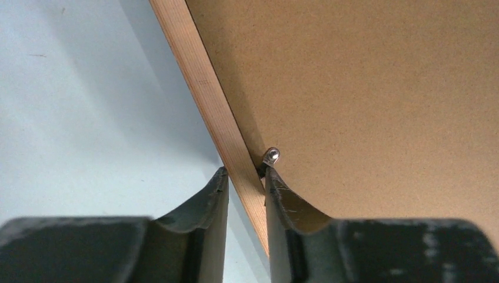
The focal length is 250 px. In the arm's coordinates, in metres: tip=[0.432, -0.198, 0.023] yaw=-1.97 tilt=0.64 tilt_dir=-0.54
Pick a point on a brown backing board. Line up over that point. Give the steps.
Brown backing board: at (359, 79)
Spot straight below the gripper: (248, 174)
Gap right in the picture ≈ 0.065 m
Gap up in the picture ≈ 0.054 m
Picture right, in the arm's axes = (cos(yaw), sin(yaw)) = (cos(-1.97), sin(-1.97)) = (-0.389, -0.921)
Picture up, in the arm's axes = (-sin(yaw), cos(yaw)) = (0.921, -0.389)
Move = gap right × picture right + gap up × picture up = 0.065 × (-0.389, -0.921) + 0.054 × (0.921, -0.389) = (0.024, -0.081) m
Goal = tip + move = (0.432, -0.198) + (0.024, -0.081) = (0.456, -0.279) m
Distance to move = √(0.024² + (-0.081)²) = 0.084 m
Lined up before moving (within 0.02 m)? 0.084 ≥ 0.02, so no
